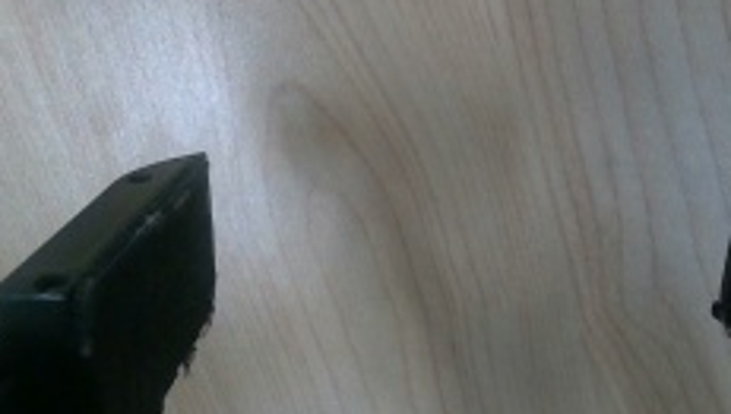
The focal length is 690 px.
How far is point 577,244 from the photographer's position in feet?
0.487

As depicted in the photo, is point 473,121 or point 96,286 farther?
point 473,121

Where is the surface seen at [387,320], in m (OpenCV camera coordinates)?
(0.005, 0.025, 0.153)

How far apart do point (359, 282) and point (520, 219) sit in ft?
0.123

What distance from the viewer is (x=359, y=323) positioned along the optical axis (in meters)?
0.153

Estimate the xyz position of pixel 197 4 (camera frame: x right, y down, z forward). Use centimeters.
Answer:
(-3.3, -4.1, 13.7)

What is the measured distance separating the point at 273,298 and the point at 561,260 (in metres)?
0.063

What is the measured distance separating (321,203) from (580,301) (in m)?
0.061

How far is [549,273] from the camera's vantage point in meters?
0.150

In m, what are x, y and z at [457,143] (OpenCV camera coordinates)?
(0.019, -0.013, 0.143)

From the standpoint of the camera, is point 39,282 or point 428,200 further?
point 428,200

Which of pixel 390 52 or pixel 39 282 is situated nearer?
pixel 39 282

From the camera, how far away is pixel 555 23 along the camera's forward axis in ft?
0.449

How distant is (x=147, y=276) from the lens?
3.11 inches

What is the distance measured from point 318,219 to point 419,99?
33 mm

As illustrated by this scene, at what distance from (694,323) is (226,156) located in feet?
0.360

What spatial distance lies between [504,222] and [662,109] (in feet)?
0.135

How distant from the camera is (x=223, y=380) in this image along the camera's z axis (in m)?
0.157

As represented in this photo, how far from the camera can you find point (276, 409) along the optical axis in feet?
0.520

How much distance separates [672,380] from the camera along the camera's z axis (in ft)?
0.512

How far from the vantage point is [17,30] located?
0.139 meters
